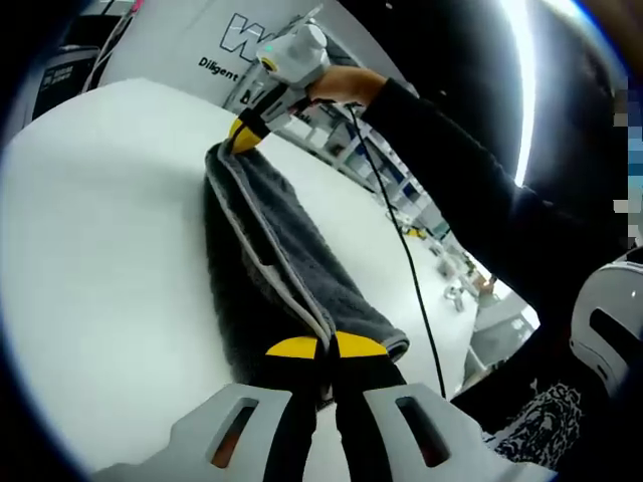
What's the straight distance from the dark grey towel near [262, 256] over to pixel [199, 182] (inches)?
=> 7.9 in
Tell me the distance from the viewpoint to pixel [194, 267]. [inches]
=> 6.4 in
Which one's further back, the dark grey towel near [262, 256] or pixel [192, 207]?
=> pixel [192, 207]
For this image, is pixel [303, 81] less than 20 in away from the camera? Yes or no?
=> yes
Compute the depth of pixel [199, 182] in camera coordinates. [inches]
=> 10.1 in
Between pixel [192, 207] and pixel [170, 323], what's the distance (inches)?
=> 5.8 in
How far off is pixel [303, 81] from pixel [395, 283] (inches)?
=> 16.8 in
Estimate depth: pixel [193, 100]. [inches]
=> 22.2 in
